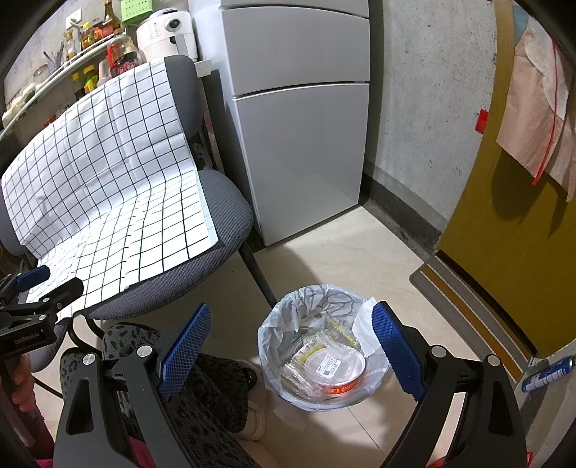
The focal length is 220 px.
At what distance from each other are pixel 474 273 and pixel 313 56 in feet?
2.95

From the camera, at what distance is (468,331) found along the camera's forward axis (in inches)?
22.95

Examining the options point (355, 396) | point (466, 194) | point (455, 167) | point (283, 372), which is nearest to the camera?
point (355, 396)

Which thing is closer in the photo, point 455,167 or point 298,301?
point 298,301

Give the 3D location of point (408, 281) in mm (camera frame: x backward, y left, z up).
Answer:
(-767, -457, -141)

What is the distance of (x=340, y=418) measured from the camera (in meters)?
0.49

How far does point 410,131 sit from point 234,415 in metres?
1.05

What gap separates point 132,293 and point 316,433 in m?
0.60

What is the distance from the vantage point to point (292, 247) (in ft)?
3.03

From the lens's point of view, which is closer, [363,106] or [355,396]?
[355,396]

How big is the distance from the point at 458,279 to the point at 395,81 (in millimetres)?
823

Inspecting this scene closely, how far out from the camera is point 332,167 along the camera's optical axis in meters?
0.80

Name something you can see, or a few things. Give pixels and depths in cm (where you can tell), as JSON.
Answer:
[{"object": "mustard-yellow door", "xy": [511, 223]}, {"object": "grey two-door fridge", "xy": [299, 119], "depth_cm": 59.5}, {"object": "pale tiled floor", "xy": [353, 259], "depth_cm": 86.0}, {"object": "small round trash bin", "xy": [324, 364], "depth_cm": 46.1}]

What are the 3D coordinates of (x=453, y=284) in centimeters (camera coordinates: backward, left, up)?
(-71.2, -66.2, -15.9)

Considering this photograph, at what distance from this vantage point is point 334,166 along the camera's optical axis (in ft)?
2.63

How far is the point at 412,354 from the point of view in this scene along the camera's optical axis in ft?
0.22

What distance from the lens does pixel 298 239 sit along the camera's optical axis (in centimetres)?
95.2

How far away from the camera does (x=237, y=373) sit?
0.48 meters
